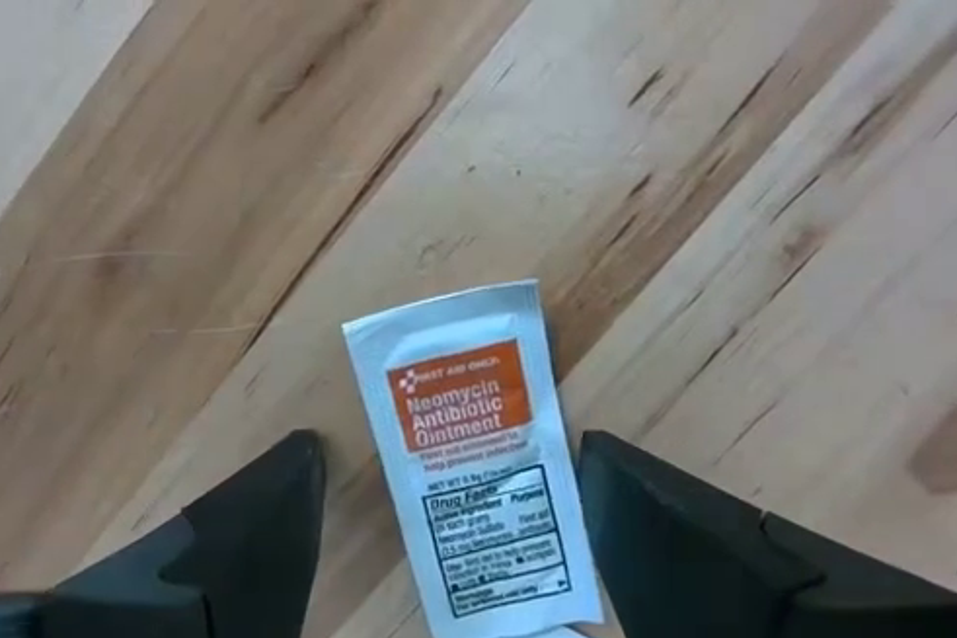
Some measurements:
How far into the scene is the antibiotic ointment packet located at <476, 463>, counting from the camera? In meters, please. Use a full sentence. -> The range from the camera to the antibiotic ointment packet located at <476, 463> is 0.090 m.
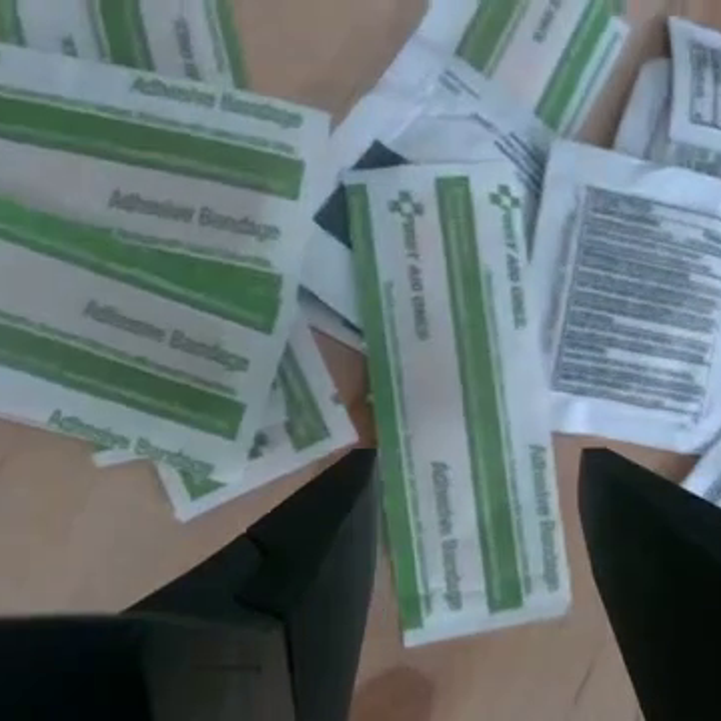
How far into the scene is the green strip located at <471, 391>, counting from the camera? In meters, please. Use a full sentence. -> The range from the camera to the green strip located at <471, 391> is 0.126 m.
